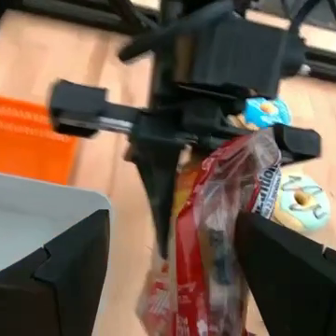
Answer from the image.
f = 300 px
Input: I need the offset from my fingertips to the red popcorn packet at (216, 233) along my own left/right, up/down and forward/back axes. Measure in centimeters.
Output: right 1.5, down 0.2, back 0.6
